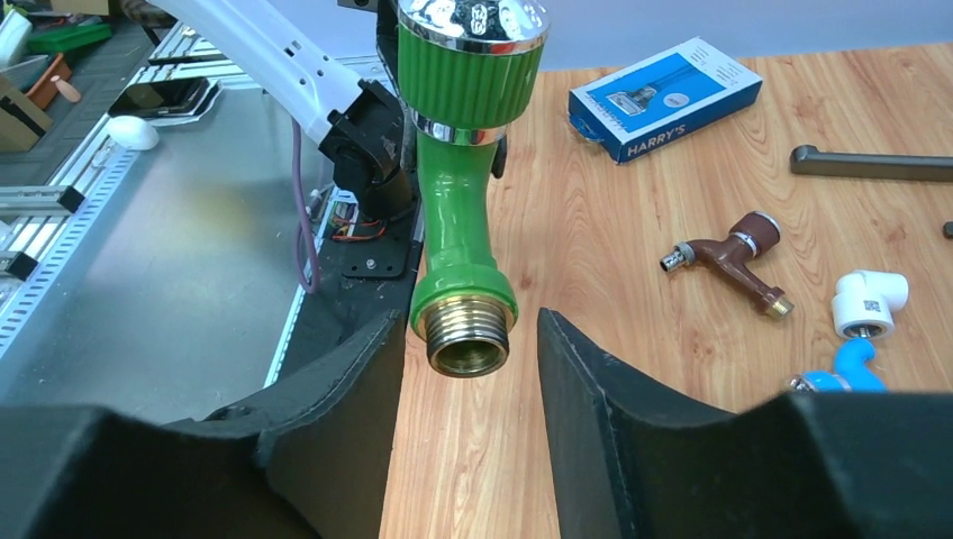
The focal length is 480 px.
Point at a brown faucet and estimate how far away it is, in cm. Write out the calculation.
Location: (736, 249)
Edges: (727, 281), (757, 212)
Apparent size = √((757 − 727)² + (281 − 212)²) = 75 px
True size ≈ 7.2 cm
Depth = focal length × true size ÷ apparent size = 480 × 7.2 ÷ 75 = 46.1 cm
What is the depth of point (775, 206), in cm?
49.0
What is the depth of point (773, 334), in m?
0.42
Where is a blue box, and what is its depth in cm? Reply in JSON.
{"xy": [663, 96], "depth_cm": 56.4}
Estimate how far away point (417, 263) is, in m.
0.52
